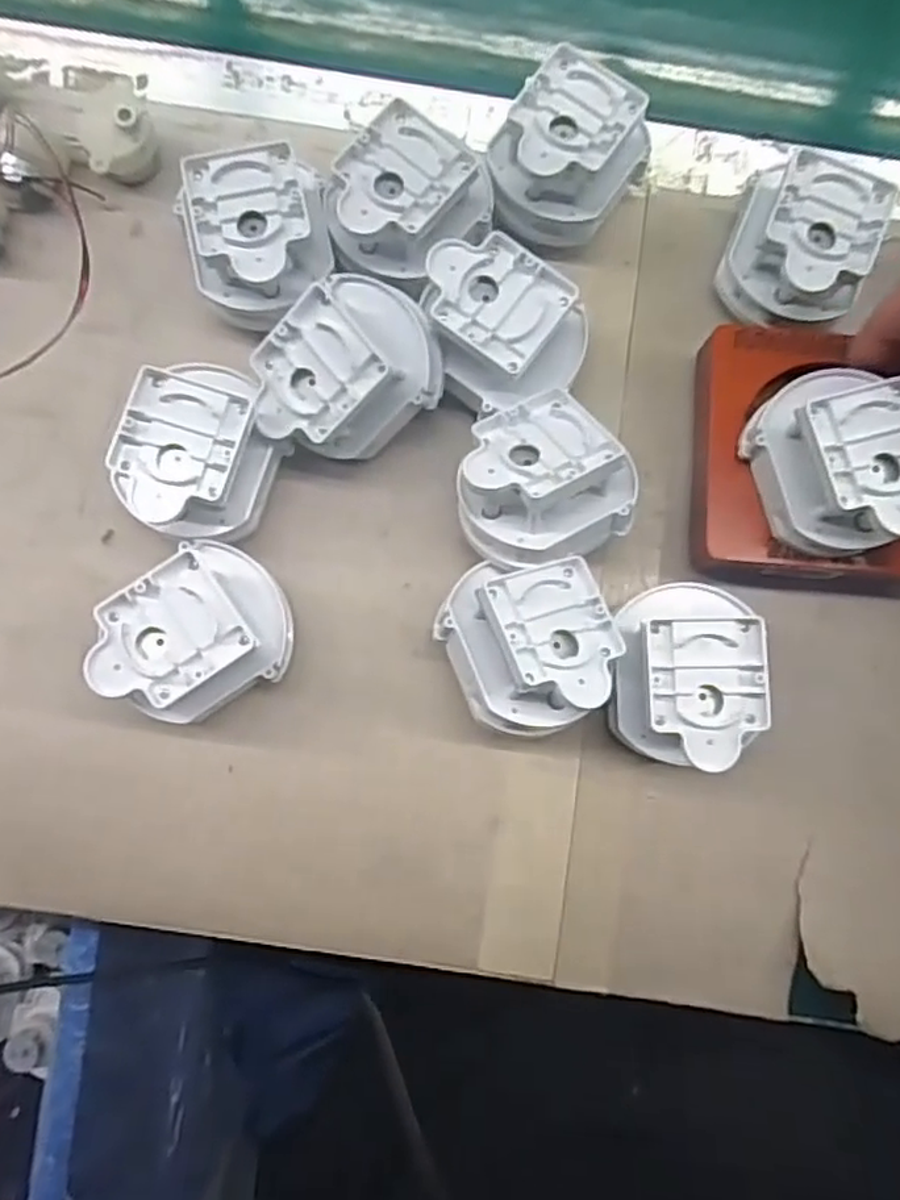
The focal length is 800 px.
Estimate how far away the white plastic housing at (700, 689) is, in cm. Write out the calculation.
Endpoints: (698, 582), (698, 771)
Real span ~ 7.5 cm
Span in the image = 771 - 582 = 189 px
Distance = focal length * real span / span in the image = 800 * 7.5 / 189 = 31.7 cm
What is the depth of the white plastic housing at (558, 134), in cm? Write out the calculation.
Endpoints: (618, 74), (516, 237)
Real span ~ 8.2 cm
Span in the image = sqrt((618 - 516)**2 + (237 - 74)**2) = 192 px
Distance = focal length * real span / span in the image = 800 * 8.2 / 192 = 34.2 cm
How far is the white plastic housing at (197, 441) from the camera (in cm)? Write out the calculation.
Endpoints: (106, 451), (289, 450)
Real span ~ 7.3 cm
Span in the image = sqrt((289 - 106)**2 + (451 - 450)**2) = 183 px
Distance = focal length * real span / span in the image = 800 * 7.3 / 183 = 31.9 cm
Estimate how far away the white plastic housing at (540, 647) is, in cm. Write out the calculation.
Endpoints: (434, 639), (622, 639)
Real span ~ 7.4 cm
Span in the image = 622 - 434 = 188 px
Distance = focal length * real span / span in the image = 800 * 7.4 / 188 = 31.5 cm
